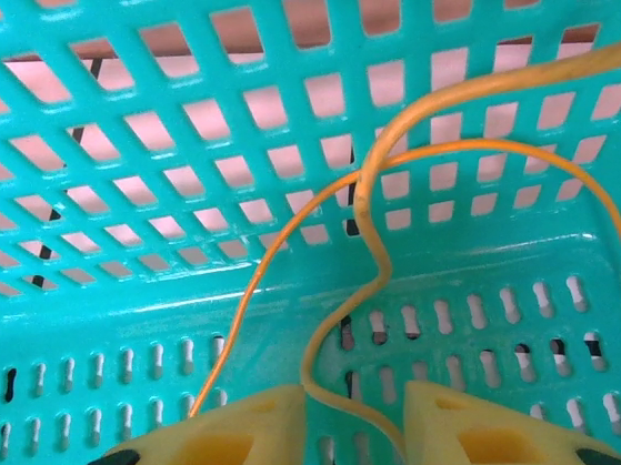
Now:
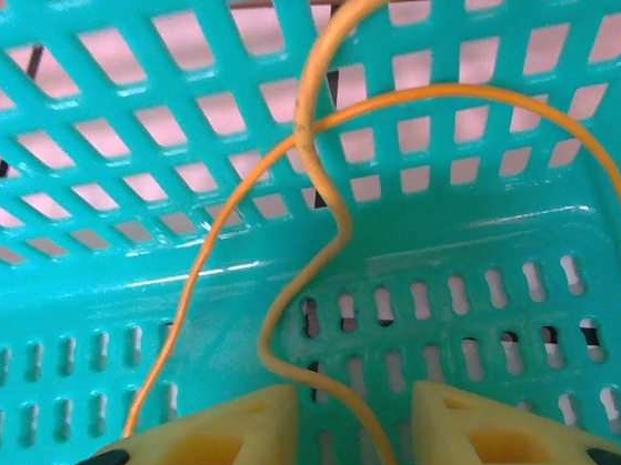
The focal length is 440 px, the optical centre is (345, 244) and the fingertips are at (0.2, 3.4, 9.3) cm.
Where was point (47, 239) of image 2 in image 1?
[117, 263]
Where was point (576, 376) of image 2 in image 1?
[581, 383]
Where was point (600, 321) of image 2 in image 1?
[601, 334]
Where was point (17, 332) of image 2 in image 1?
[80, 344]
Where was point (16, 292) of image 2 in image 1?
[82, 308]
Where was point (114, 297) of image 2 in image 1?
[169, 314]
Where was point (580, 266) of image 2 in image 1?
[583, 287]
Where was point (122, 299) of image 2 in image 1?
[176, 315]
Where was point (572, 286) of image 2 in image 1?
[577, 304]
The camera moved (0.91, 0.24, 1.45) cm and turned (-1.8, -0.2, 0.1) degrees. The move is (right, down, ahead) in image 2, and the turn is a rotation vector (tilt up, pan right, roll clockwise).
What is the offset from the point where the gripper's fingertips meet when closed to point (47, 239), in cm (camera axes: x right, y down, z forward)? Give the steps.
Match in image 1: (117, 263)
Lens distortion: small
Corrected for the turn = (117, 263) rotated by (1.8, 0.2, -0.1) degrees = (119, 250)
Shift in x = 119 − 47 = 72 px
Pixels from centre = 119 − 345 = -226 px
Depth = (focal length × move right − pixels from centre × move ahead) ÷ shift = (440 × 0.91 − (-226) × 1.45) ÷ 72 = (400.4 − (-327.7)) ÷ 72 = 728.1 ÷ 72 = 10.1 cm
Right of the camera = (x − centre x) × depth ÷ focal length = (47 − 345) × 10.1 ÷ 440 = -6.8 cm
Down from the camera = (y − centre y) × depth ÷ focal length = (239 − 244) × 10.1 ÷ 440 = -0.1 cm
From the fingertips = (right, down, depth) − fingertips = (-6.8, -0.1, 10.1) − (0.2, 3.4, 9.3) = (-7.0, -3.5, 0.8) cm
Between the fingers? no
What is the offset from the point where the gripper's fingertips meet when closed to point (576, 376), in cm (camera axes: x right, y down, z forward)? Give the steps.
Match in image 1: (581, 383)
Lens distortion: small
Corrected for the turn = (581, 383) rotated by (1.8, 0.2, -0.1) degrees = (581, 368)
Shift in y = 368 − 376 = -8 px, too small to triangulate
Depth ≈ 9.6 cm
Right of the camera = (x − centre x) × depth ÷ focal length = (576 − 345) × 9.6 ÷ 440 = 5.0 cm
Down from the camera = (y − centre y) × depth ÷ focal length = (376 − 244) × 9.6 ÷ 440 = 2.9 cm
From the fingertips = (right, down, depth) − fingertips = (5.0, 2.9, 9.6) − (0.2, 3.4, 9.3) = (4.8, -0.5, 0.3) cm
Between the fingers? maybe
